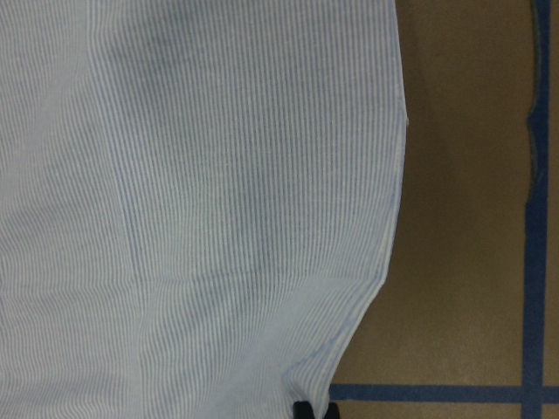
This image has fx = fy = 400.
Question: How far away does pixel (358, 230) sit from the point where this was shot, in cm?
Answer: 20.2 cm

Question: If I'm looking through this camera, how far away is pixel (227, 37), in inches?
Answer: 7.8 in

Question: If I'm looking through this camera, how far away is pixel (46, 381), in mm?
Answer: 247 mm

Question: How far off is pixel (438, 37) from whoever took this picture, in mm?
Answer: 186 mm

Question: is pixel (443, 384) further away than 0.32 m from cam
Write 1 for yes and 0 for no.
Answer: 0

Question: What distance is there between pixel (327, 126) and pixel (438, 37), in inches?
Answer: 2.5 in

